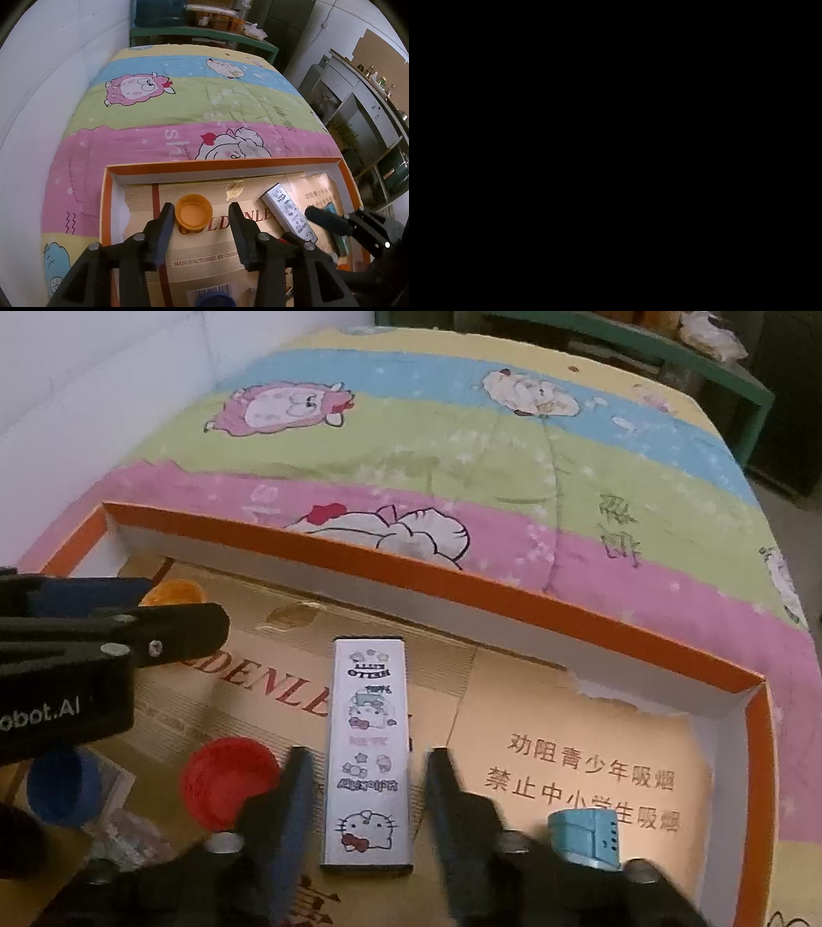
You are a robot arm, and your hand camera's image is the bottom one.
**Question:** Could a parallel gripper set to 1 centimetre close around the white box at column 368, row 753?
[a] Yes
[b] No
**Answer:** b

